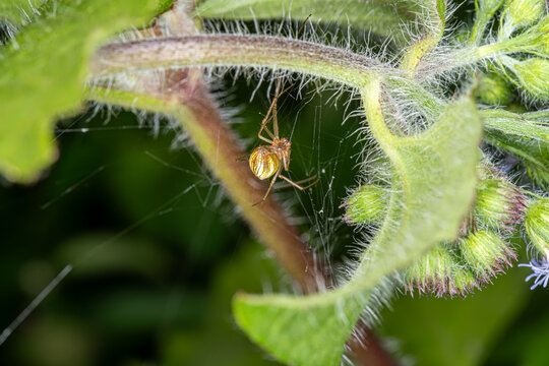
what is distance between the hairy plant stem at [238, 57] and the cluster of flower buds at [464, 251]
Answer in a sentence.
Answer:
A straight line from the hairy plant stem at [238, 57] to the cluster of flower buds at [464, 251] would be 30mm long.
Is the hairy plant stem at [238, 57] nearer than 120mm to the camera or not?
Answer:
Yes.
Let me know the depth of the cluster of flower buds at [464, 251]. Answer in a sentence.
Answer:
The depth of the cluster of flower buds at [464, 251] is 91mm.
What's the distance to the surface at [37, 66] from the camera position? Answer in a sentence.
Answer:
The surface at [37, 66] sits 77mm from the camera.
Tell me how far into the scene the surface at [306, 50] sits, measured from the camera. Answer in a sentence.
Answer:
Measured from the camera, the surface at [306, 50] is 91mm away.
